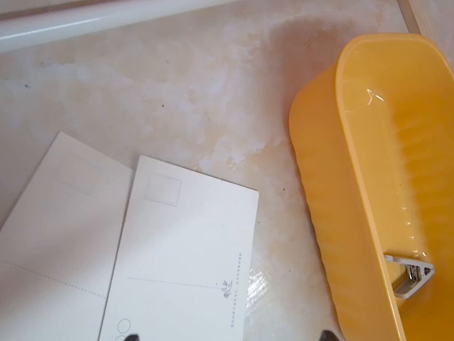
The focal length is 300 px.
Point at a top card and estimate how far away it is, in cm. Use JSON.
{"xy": [178, 247], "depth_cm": 19.4}
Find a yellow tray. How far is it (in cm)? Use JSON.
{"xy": [407, 145], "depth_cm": 30.6}
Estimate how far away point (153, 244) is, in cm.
18.7
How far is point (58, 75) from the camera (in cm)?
17.6
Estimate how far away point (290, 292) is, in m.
0.231
